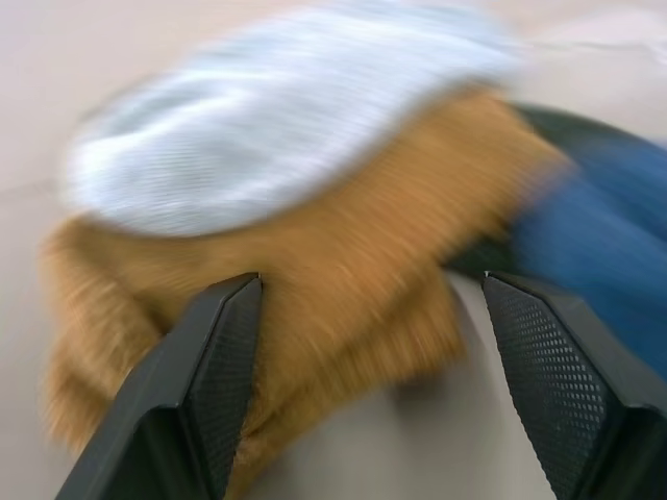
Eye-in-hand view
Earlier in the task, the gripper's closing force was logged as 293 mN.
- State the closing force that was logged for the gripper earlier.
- 293 mN
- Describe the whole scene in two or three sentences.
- Several soft fabric items lie loosely overlapping on a pale, smooth surface. A mustard-brown one is in the middle, with a pale grey-blue one along its upper edge and dark green and blue fabric to the right. The two dark jaws of a gripper reach in from the bottom, and the image is rather blurry.
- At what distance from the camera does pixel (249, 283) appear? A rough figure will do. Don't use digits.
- Ninety-three millimetres.
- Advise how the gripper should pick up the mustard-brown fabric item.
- Pinch a raised fold gently, then lift.
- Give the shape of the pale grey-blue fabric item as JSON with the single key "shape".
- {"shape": "elongated with a rounded end"}
